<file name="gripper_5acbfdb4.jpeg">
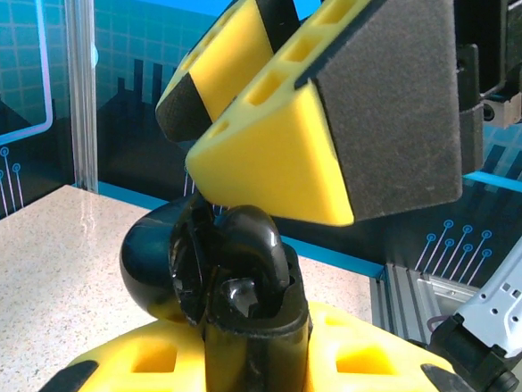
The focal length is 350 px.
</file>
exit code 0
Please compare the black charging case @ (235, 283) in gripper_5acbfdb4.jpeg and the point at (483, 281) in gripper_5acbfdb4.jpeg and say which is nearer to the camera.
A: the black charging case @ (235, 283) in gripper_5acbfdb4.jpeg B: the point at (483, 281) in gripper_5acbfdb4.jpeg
A: the black charging case @ (235, 283) in gripper_5acbfdb4.jpeg

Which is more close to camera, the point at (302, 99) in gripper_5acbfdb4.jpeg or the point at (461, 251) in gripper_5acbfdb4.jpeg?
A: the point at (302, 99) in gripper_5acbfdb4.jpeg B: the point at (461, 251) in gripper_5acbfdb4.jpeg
A: the point at (302, 99) in gripper_5acbfdb4.jpeg

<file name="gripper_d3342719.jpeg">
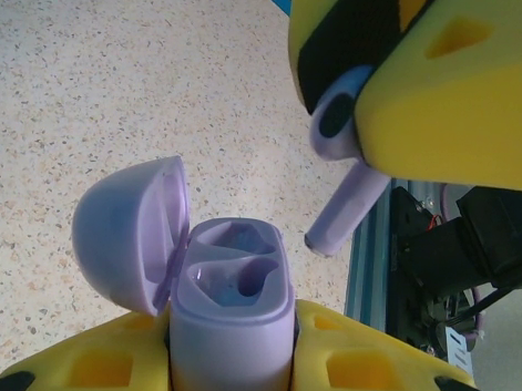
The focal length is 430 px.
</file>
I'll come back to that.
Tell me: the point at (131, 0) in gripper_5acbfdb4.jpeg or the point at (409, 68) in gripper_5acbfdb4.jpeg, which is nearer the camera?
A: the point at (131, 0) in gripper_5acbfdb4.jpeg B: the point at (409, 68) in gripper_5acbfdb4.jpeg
B: the point at (409, 68) in gripper_5acbfdb4.jpeg

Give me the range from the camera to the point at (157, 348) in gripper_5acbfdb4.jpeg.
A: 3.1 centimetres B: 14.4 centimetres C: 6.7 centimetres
C: 6.7 centimetres

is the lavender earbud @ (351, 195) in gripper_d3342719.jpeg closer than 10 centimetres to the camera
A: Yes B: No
A: Yes

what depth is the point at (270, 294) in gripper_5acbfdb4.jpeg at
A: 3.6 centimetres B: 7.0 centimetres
B: 7.0 centimetres

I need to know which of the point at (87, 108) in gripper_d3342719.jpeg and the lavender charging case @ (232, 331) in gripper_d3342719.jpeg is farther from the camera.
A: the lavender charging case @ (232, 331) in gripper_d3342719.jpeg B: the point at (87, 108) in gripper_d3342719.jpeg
B: the point at (87, 108) in gripper_d3342719.jpeg

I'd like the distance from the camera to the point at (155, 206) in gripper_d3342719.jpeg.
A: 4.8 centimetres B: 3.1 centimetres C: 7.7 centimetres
C: 7.7 centimetres

